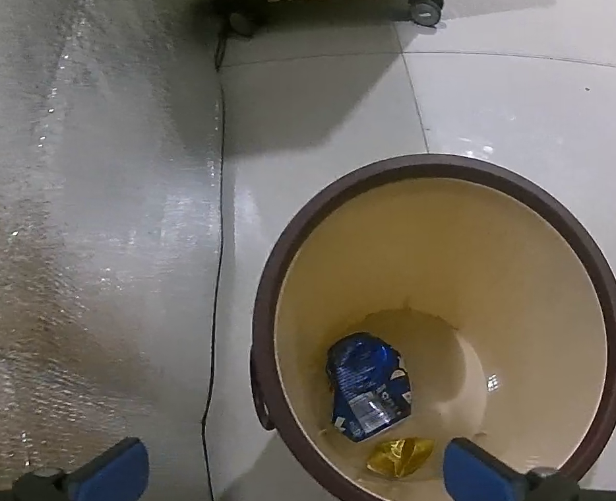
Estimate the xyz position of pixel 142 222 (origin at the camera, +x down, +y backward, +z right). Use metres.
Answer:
(-0.024, -0.361, -0.125)

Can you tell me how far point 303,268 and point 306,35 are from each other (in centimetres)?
56.9

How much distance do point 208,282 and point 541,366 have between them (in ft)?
1.153

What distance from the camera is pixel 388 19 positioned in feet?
2.564

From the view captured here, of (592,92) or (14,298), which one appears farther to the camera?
(592,92)

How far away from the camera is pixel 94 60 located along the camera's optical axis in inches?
11.38

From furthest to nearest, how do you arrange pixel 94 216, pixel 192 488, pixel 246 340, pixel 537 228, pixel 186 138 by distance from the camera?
1. pixel 246 340
2. pixel 186 138
3. pixel 192 488
4. pixel 537 228
5. pixel 94 216

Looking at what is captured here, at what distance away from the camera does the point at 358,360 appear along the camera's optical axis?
486mm

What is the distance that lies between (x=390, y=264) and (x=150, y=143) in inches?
9.37

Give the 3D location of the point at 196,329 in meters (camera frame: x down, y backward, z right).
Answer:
(0.076, -0.474, -0.111)

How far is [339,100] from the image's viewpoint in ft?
2.308

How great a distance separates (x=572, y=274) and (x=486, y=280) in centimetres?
11.3

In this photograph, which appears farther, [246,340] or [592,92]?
[592,92]

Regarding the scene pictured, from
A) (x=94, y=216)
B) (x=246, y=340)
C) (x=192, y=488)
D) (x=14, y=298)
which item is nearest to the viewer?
(x=14, y=298)

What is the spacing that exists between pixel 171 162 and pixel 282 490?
36.0 cm

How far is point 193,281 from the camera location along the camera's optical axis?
48.4 centimetres

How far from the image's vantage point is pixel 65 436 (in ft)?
0.710

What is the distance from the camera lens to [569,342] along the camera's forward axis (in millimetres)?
335

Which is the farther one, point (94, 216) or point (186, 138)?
point (186, 138)

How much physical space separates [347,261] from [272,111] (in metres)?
0.377

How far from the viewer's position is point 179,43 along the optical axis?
1.662 ft

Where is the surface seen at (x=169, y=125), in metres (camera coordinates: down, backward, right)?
(-0.123, -0.450, -0.130)

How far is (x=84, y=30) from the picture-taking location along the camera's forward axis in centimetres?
27.3
